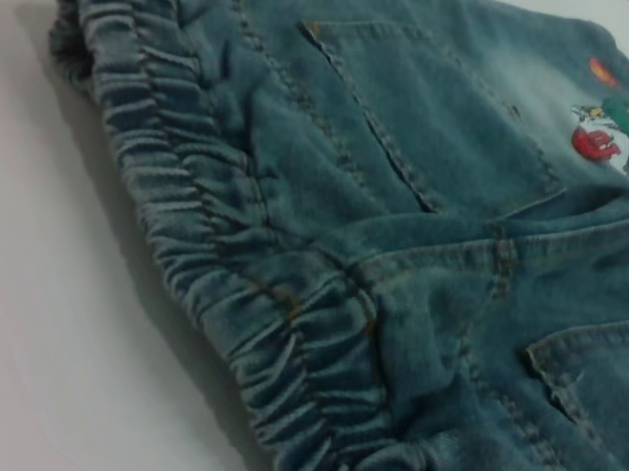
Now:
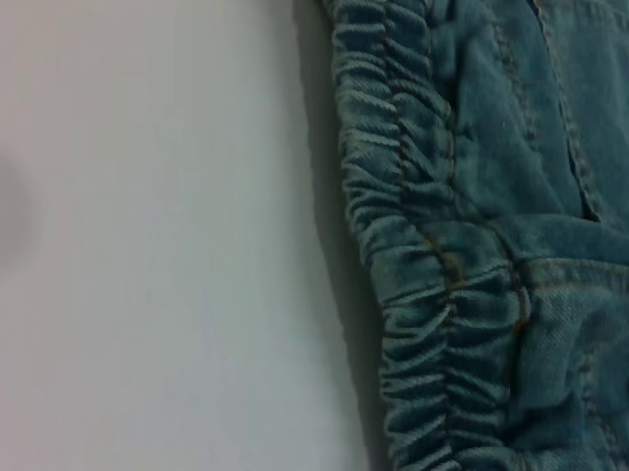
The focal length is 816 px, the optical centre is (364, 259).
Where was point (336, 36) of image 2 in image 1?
[106, 122]
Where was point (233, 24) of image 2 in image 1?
[2, 145]
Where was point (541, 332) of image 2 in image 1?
[394, 325]
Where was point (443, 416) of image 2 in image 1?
[329, 440]
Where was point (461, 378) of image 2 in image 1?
[332, 397]
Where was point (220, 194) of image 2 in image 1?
[32, 308]
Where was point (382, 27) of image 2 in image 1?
[151, 101]
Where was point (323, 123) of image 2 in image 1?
[126, 209]
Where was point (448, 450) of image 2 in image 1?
[345, 468]
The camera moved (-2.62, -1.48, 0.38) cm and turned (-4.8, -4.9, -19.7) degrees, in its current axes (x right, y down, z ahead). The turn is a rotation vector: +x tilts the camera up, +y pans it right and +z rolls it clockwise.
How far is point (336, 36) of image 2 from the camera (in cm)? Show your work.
Match in image 1: (106, 122)
Lens distortion: small
Corrected for the turn = (106, 122) rotated by (4.8, 4.9, 19.7) degrees = (247, -13)
Shift in x = 247 - 336 = -89 px
Pixels from centre = 247 - 364 = -117 px
Depth = (focal length · move right - pixels from centre · move ahead) / shift = (816 · (-2.62) - (-117) · 0.38) / (-89) = (-2137.92 - (-44.46)) / (-89) = -2093.46 / (-89) = 23.5 cm
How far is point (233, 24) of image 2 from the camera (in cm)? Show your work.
Match in image 1: (2, 145)
Lens distortion: small
Corrected for the turn = (2, 145) rotated by (4.8, 4.9, 19.7) degrees = (145, -23)
Shift in x = 145 - 233 = -88 px
Pixels from centre = 145 - 364 = -219 px
Depth = (focal length · move right - pixels from centre · move ahead) / shift = (816 · (-2.62) - (-219) · 0.38) / (-88) = (-2137.92 - (-83.22)) / (-88) = -2054.7 / (-88) = 23.3 cm
